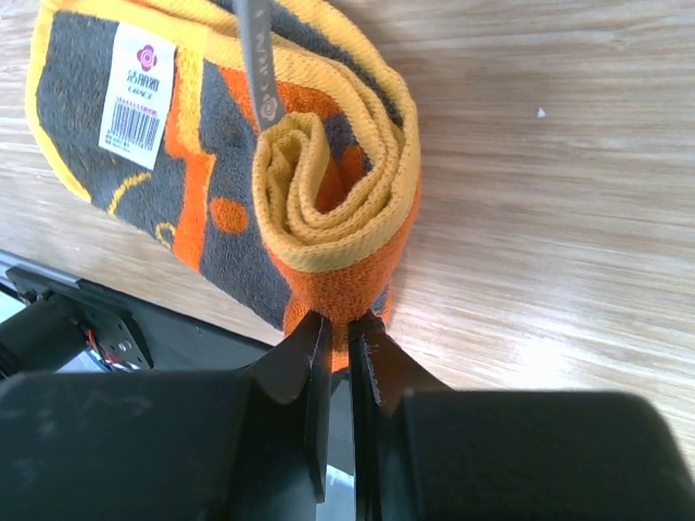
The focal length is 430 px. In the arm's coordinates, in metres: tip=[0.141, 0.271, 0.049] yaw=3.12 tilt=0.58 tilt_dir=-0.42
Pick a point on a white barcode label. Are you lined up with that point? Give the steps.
White barcode label: at (141, 80)
Spot straight below the gripper: (390, 256)
Offset right in the picture ≈ -0.100 m
Offset up in the picture ≈ 0.059 m
Picture right, in the arm's axes = (cos(yaw), sin(yaw)) = (cos(3.12), sin(3.12)) = (-1.000, 0.022)
Picture up, in the arm's axes = (-sin(yaw), cos(yaw)) = (-0.022, -1.000)
Move = offset right × picture right + offset up × picture up = -0.100 × (-1.000, 0.022) + 0.059 × (-0.022, -1.000) = (0.099, -0.061) m
New position = tip + move = (0.141, 0.271) + (0.099, -0.061) = (0.240, 0.210) m
Length of the move = √(0.099² + (-0.061)²) = 0.116 m
Lined up (within 0.02 m)? 0.116 ≥ 0.02, so no
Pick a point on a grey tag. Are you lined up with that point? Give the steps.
Grey tag: at (252, 22)
Spot straight below the gripper: (390, 256)
Offset right in the picture ≈ -0.036 m
Offset up in the picture ≈ 0.085 m
Picture right, in the arm's axes = (cos(yaw), sin(yaw)) = (cos(3.12), sin(3.12)) = (-1.000, 0.022)
Picture up, in the arm's axes = (-sin(yaw), cos(yaw)) = (-0.022, -1.000)
Move = offset right × picture right + offset up × picture up = -0.036 × (-1.000, 0.022) + 0.085 × (-0.022, -1.000) = (0.034, -0.086) m
New position = tip + move = (0.141, 0.271) + (0.034, -0.086) = (0.175, 0.185) m
Length of the move = √(0.034² + (-0.086)²) = 0.092 m
Lined up (within 0.02 m)? 0.092 ≥ 0.02, so no
